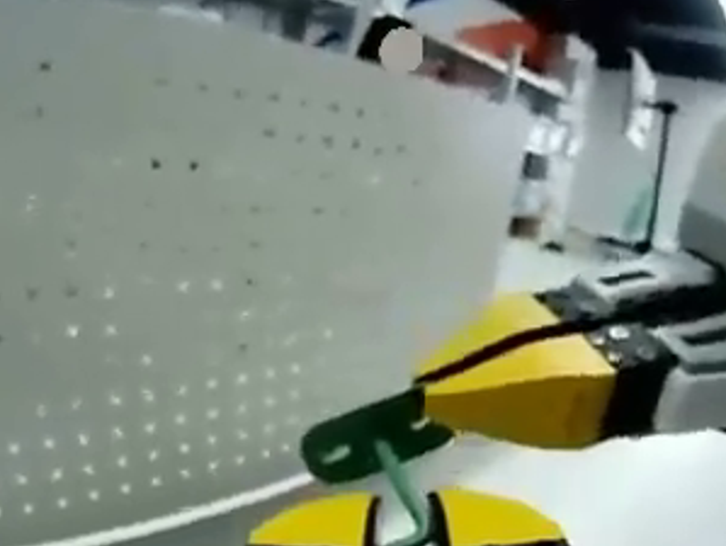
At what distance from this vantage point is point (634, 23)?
3930 millimetres

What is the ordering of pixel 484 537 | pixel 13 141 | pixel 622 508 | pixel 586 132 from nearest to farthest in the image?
pixel 484 537, pixel 13 141, pixel 622 508, pixel 586 132

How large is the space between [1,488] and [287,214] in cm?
28.6

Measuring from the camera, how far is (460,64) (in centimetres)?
357.8

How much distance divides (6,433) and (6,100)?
20.0 centimetres

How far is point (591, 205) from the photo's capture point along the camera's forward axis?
4.922m

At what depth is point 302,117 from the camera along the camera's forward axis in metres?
0.344

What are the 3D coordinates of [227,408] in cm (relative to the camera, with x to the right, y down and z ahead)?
(-10.4, 10.4, 37.5)

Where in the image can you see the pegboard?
(71,275)

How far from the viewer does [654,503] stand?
17.54 inches

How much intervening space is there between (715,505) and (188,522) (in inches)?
20.93

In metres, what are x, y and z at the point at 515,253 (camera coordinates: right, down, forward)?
(0.544, -0.067, 1.784)

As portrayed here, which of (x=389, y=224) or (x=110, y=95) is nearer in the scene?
(x=110, y=95)

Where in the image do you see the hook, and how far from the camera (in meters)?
[384,459], 0.129 meters

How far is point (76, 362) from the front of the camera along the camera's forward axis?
0.285 metres

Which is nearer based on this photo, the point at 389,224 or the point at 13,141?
the point at 13,141

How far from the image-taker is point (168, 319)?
323 mm

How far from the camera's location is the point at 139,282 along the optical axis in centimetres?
30.2

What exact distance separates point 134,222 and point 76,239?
0.125 feet
